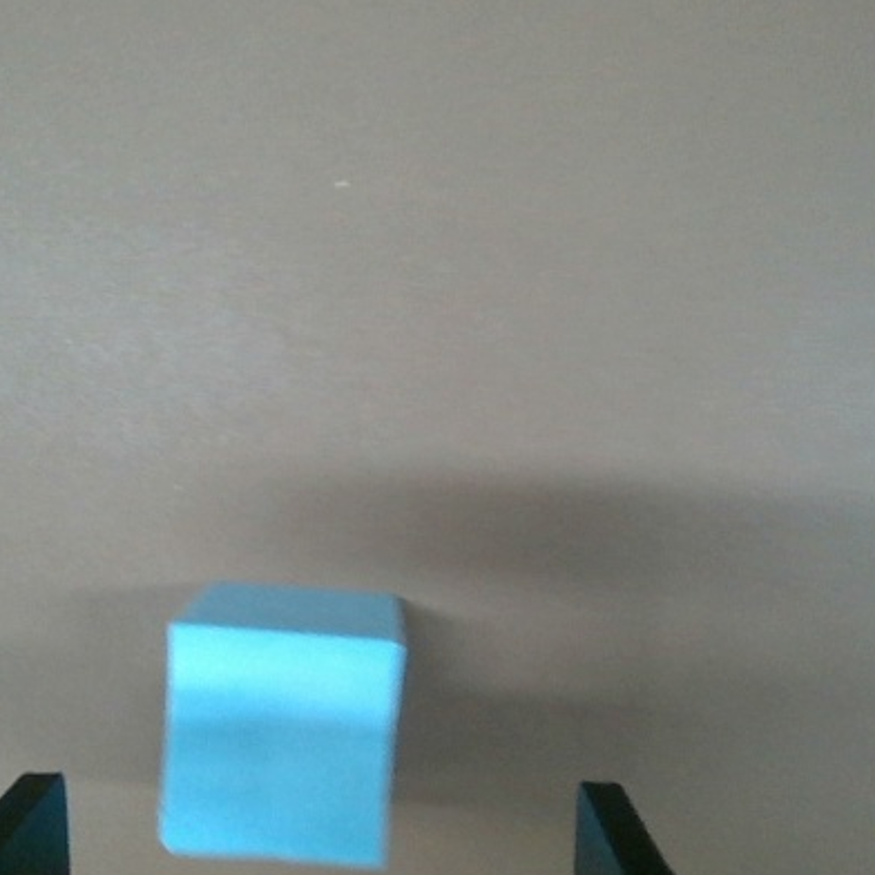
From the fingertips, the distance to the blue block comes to 6 centimeters.
